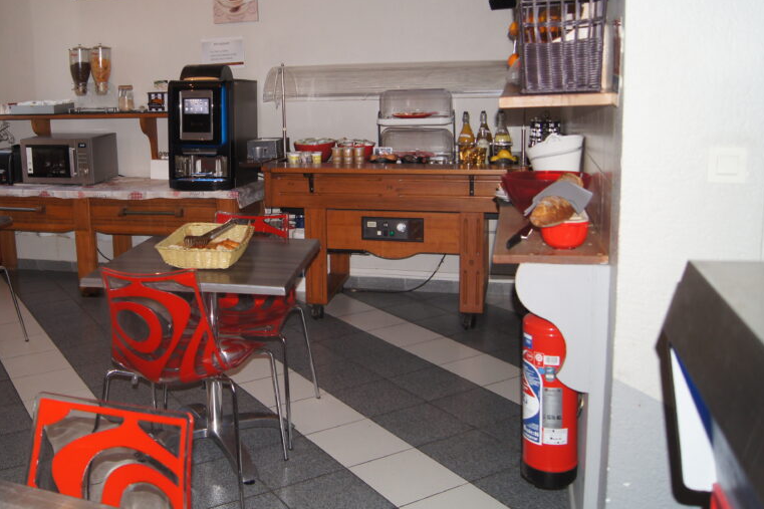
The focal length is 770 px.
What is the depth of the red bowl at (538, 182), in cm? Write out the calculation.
Opposite edges: (503, 195), (582, 180)
Actual size ≈ 25.2 cm
Size in the image = √((582 − 503)² + (195 − 180)²) = 80 px
Depth = focal length × actual size / size in the image = 770 × 25.2 / 80 = 242.6 cm
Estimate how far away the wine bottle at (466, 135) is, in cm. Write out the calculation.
Opposite edges: (466, 111), (466, 167)
Actual size ≈ 31.2 cm
Size in the image = 167 − 111 = 56 px
Depth = focal length × actual size / size in the image = 770 × 31.2 / 56 = 429.0 cm
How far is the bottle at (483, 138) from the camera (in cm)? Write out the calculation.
Opposite edges: (484, 110), (484, 166)
Actual size ≈ 30.4 cm
Size in the image = 166 − 110 = 56 px
Depth = focal length × actual size / size in the image = 770 × 30.4 / 56 = 418.0 cm
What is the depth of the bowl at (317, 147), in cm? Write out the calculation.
Opposite edges: (295, 141), (331, 155)
Actual size ≈ 23.3 cm
Size in the image = √((331 − 295)² + (155 − 141)²) = 39 px
Depth = focal length × actual size / size in the image = 770 × 23.3 / 39 = 460.0 cm
